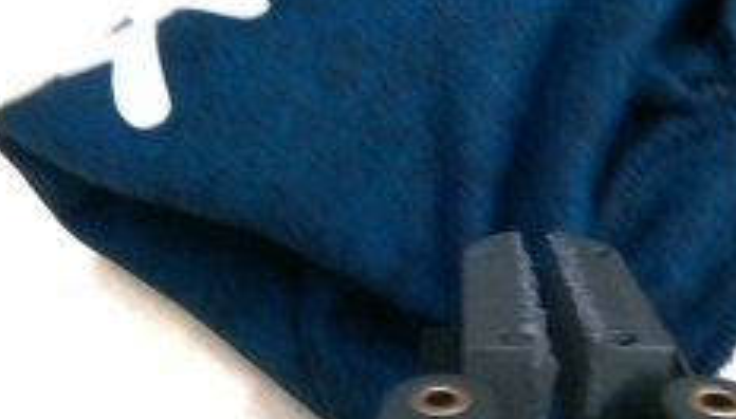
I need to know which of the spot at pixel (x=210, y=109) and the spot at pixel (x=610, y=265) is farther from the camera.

the spot at pixel (x=210, y=109)

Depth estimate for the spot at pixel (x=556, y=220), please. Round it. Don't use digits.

fourteen centimetres

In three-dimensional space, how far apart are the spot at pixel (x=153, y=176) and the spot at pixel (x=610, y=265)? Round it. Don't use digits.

ten centimetres

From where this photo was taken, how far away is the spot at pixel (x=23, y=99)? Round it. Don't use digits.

seventeen centimetres

